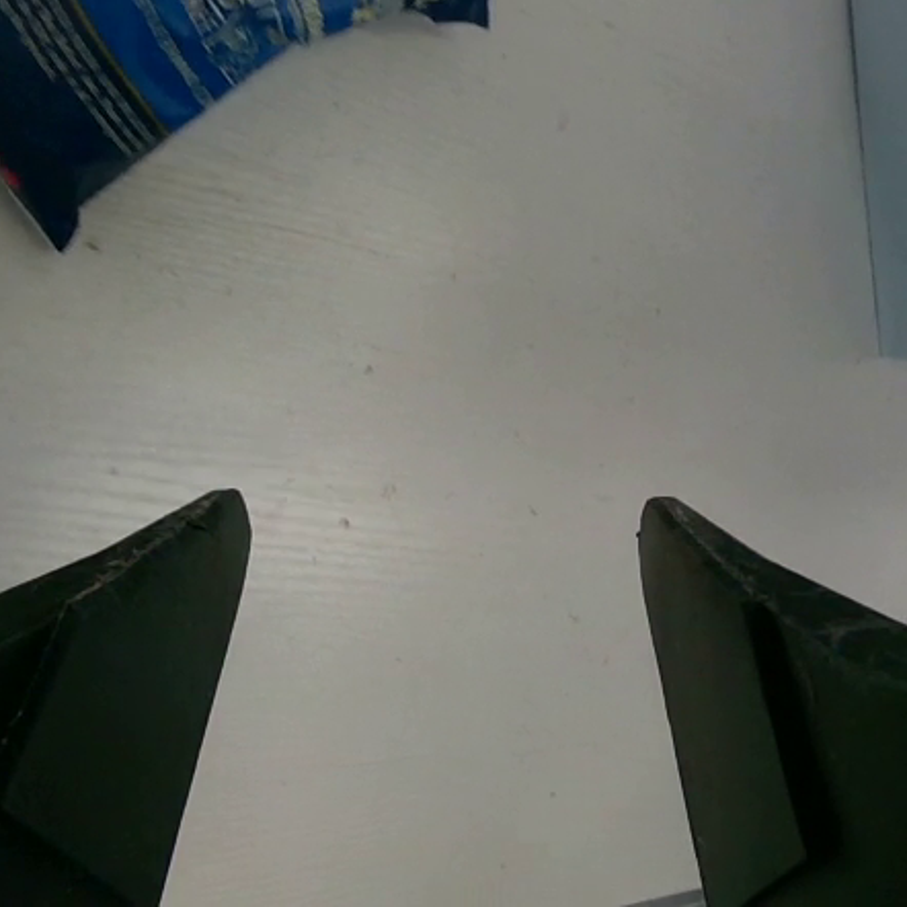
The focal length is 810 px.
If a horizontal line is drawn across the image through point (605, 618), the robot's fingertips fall above it.
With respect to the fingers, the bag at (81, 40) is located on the left.
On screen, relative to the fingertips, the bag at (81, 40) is higher.
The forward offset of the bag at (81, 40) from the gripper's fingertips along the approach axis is 10.0cm.
